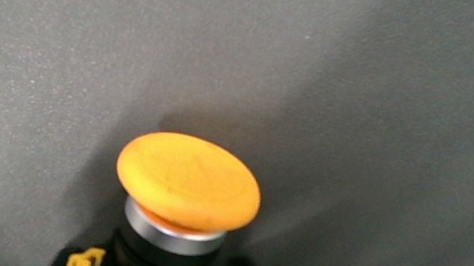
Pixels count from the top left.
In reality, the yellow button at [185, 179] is 3.7 cm wide.
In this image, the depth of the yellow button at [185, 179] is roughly 10.5 cm.
